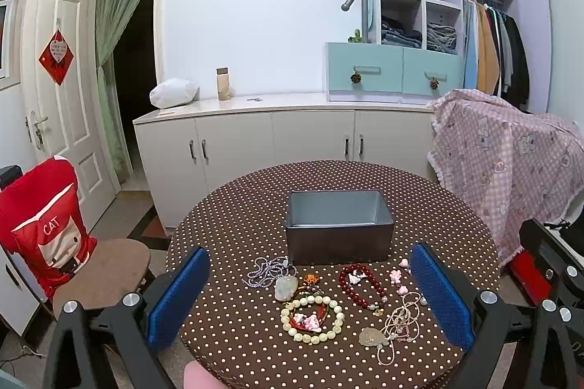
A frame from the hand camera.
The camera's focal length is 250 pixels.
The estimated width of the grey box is 14 centimeters.
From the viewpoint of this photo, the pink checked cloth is 69 centimeters away.
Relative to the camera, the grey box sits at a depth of 40 centimeters.
